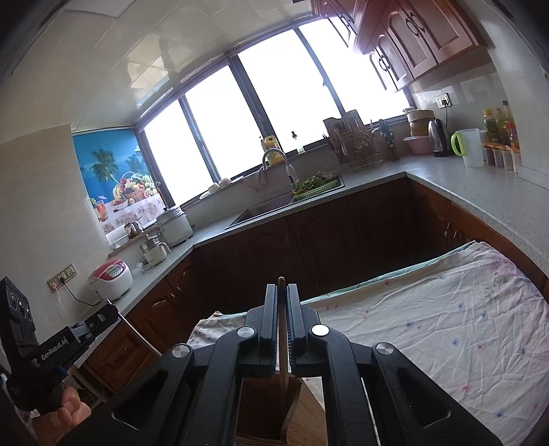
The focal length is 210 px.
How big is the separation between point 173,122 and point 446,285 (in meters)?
2.47

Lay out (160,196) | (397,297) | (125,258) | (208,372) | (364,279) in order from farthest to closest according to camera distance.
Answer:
(160,196), (125,258), (364,279), (397,297), (208,372)

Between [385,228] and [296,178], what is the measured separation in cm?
72.2

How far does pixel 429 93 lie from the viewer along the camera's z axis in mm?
966

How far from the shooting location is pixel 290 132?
64.89 inches

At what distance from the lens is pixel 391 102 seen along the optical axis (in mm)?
1332

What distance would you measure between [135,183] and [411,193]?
91.76 inches

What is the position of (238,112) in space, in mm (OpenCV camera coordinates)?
(-369, -1132, 1690)

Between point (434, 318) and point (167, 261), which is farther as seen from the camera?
point (167, 261)

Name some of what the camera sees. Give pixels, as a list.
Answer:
- brown wooden chopstick (281, 347)

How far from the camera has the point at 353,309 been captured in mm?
386

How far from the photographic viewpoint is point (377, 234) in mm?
1104

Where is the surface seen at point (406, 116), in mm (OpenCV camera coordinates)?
(984, -920, 1229)

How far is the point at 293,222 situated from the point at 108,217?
5.166 feet

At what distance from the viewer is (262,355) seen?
0.236 ft

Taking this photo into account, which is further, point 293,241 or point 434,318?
point 293,241

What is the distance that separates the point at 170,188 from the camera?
214.5 cm

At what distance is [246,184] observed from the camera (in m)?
1.73
